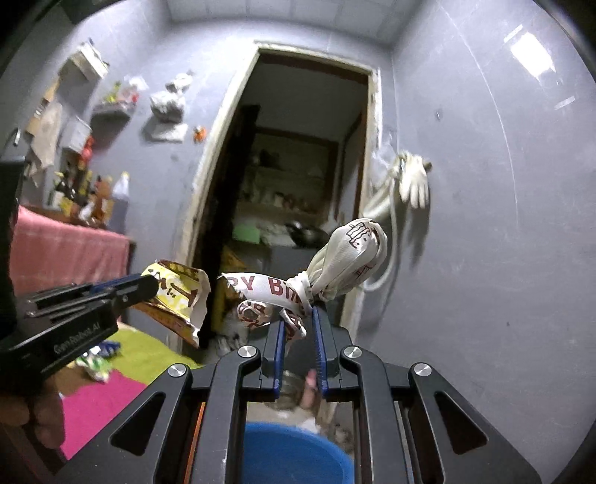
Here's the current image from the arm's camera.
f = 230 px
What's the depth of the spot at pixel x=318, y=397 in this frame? That's 0.955m.
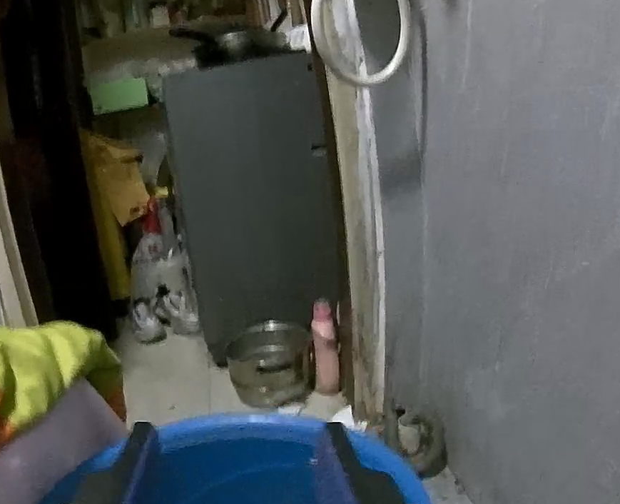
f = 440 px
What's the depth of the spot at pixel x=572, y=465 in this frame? That's 0.436m.
